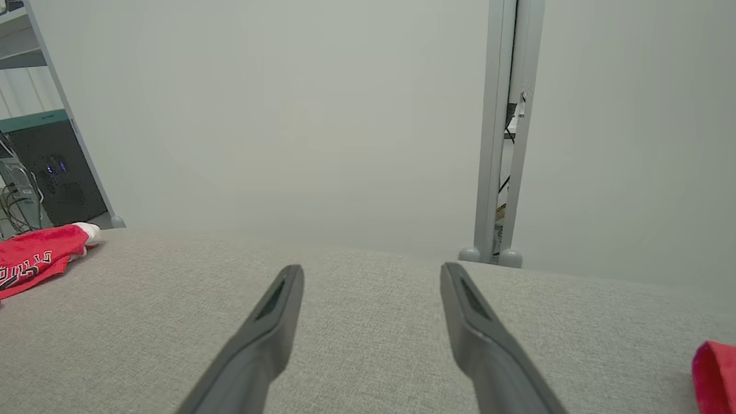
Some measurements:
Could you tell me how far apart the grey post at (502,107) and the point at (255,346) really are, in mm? 548 millimetres
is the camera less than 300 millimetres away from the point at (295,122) No
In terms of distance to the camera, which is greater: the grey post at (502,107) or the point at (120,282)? The grey post at (502,107)
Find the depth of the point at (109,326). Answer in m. 0.263 metres
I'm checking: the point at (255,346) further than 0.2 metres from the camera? No
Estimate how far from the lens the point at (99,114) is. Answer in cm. 81.7 centimetres
